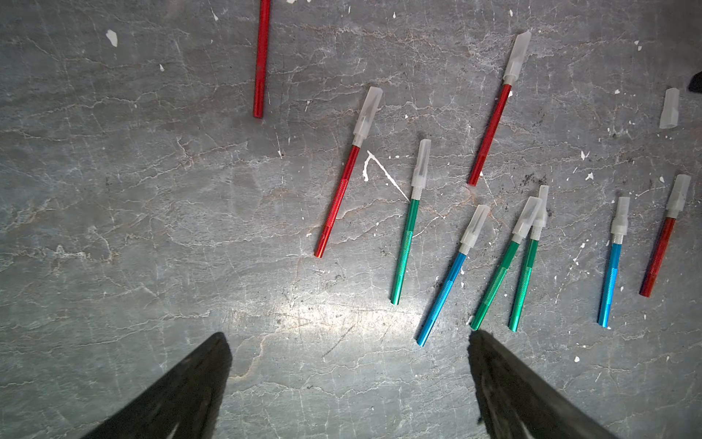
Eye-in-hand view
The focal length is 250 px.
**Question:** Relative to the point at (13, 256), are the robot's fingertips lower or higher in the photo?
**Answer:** In the photo, the robot's fingertips appear lower than the point at (13, 256).

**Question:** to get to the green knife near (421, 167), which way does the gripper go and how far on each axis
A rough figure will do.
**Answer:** 2 inches right, 1 inch up and 6 inches forward in the gripper frame.

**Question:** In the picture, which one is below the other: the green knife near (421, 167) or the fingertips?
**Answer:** In the picture, the fingertips are below the green knife near (421, 167).

